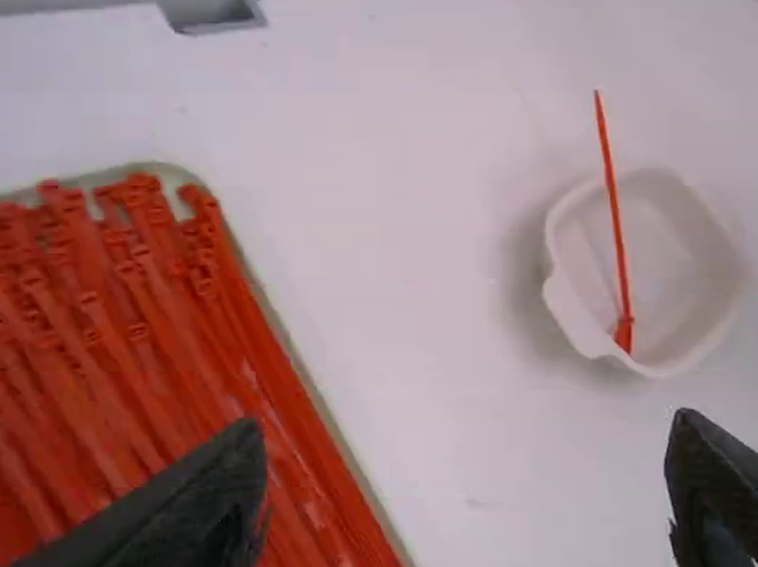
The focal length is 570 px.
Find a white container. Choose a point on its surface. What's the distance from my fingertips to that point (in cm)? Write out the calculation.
Where the fingertips would meet: pixel (468, 443), depth ≈ 9.5 cm
White container: pixel (687, 268), depth ≈ 48.1 cm
Ahead = object depth - fingertip depth = 48.1 - 9.5 = 38.6 cm
Right of the fingertips ≈ 18.8 cm
Down from the fingertips ≈ -0.8 cm
Distance = √(ahead² + right² + down²) = √(38.6² + 18.8² + (-0.8)²) = 42.9 cm
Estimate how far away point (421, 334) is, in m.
0.349
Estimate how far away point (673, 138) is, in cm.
57.1
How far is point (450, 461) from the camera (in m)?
0.321
